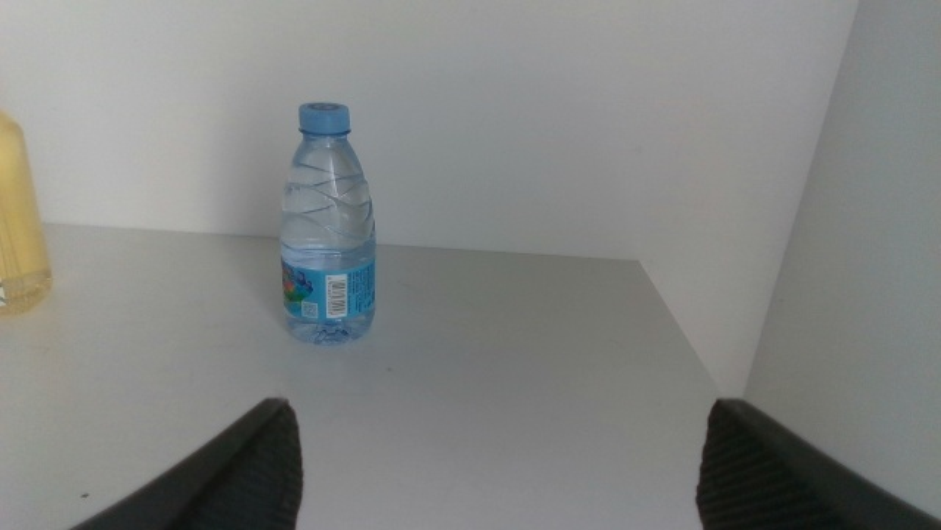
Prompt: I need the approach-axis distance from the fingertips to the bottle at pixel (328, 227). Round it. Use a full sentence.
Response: Projected onto the approach axis, the distance from the fingertips to the bottle at pixel (328, 227) comes to 0.34 metres.

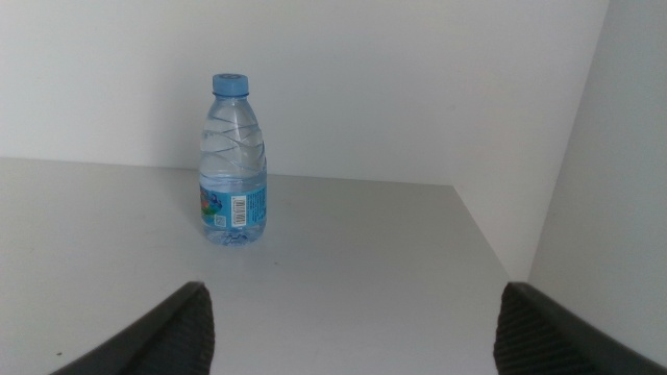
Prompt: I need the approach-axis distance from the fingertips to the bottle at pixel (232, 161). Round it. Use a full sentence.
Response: Projected onto the approach axis, the distance from the fingertips to the bottle at pixel (232, 161) comes to 0.34 metres.

